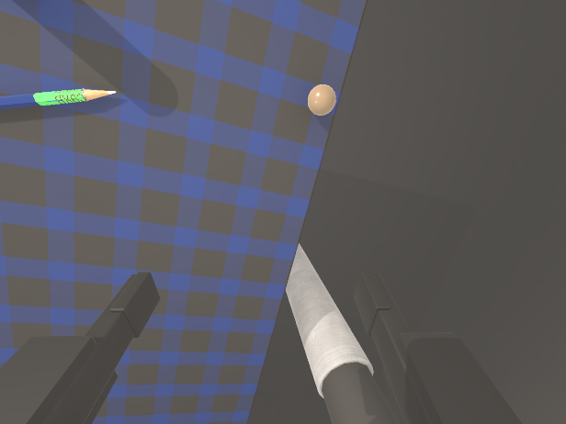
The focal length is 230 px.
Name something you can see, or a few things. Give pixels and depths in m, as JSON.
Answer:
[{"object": "pencil", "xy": [44, 98], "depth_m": 0.180}, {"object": "ball", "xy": [322, 99], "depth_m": 0.204}]

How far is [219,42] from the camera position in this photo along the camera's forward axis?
7.79 inches

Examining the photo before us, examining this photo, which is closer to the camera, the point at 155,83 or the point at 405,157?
the point at 155,83

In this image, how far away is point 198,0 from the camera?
7.36 inches

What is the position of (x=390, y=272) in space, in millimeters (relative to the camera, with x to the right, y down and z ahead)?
(593, 335, 1256)

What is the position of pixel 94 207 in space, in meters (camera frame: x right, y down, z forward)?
(-0.183, -0.004, 0.218)

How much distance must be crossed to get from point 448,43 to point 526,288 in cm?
164.4

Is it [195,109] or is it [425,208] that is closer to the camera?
[195,109]

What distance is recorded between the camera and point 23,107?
0.610 feet

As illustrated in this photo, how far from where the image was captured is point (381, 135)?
3.313 ft

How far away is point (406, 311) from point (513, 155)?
1.017 m

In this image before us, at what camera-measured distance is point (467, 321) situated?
1.512 m

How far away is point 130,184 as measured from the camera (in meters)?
0.218

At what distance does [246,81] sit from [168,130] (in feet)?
0.281

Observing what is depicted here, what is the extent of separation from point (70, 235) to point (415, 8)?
4.156 feet

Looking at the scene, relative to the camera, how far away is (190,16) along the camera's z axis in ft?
0.620

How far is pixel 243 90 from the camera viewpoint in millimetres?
212

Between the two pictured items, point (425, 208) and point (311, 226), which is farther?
point (425, 208)
